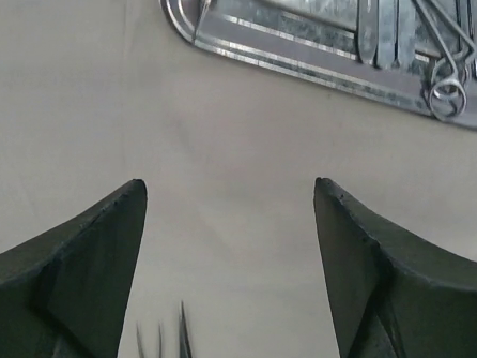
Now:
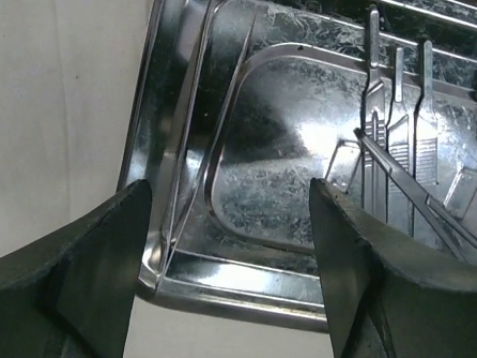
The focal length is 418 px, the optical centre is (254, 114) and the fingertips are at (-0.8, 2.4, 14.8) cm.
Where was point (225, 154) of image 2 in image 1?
out of view
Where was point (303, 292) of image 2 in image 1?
[309, 58]
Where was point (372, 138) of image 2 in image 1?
out of view
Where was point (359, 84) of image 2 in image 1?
out of view
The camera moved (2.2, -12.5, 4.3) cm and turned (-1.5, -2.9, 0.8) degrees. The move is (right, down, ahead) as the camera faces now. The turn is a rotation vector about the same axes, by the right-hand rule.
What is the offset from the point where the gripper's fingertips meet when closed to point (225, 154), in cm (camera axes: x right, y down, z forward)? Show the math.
Match in image 1: out of view, so can't triangulate
Depth ≈ 17.7 cm
Right of the camera = (x − centre x) × depth / focal length = (225 − 254) × 17.7 / 418 = -1.2 cm
Down from the camera = (y − centre y) × depth / focal length = (154 − 114) × 17.7 / 418 = 1.7 cm
From the fingertips = (right, down, depth) − fingertips = (-1.2, 1.7, 17.7) − (-0.8, 2.4, 14.8) = (-0.4, -0.7, 2.9) cm
Between the fingers? no
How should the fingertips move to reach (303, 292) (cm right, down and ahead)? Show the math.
Match in image 1: (309, 58)
Lens distortion: small
With the camera's turn undone = (309, 58) rotated by (1.5, 2.9, -0.8) degrees = (330, 45)
Disparity in y = 45 − 292 = -247 px
Pixels from centre = 45 − 114 = -69 px
Depth = (focal length × move down − pixels from centre × move ahead) / disparity = (418 × (-12.5) − (-69) × 4.3) / (-247) = (-5225 − (-296.7)) / (-247) = -4928.3 / (-247) = 20.0 cm
Right of the camera = (x − centre x) × depth / focal length = (303 − 254) × 20.0 / 418 = 2.3 cm
Down from the camera = (y − centre y) × depth / focal length = (292 − 114) × 20.0 / 418 = 8.5 cm
From the fingertips = (right, down, depth) − fingertips = (2.3, 8.5, 20.0) − (-0.8, 2.4, 14.8) = (3.1, 6.1, 5.2) cm
Between the fingers? no
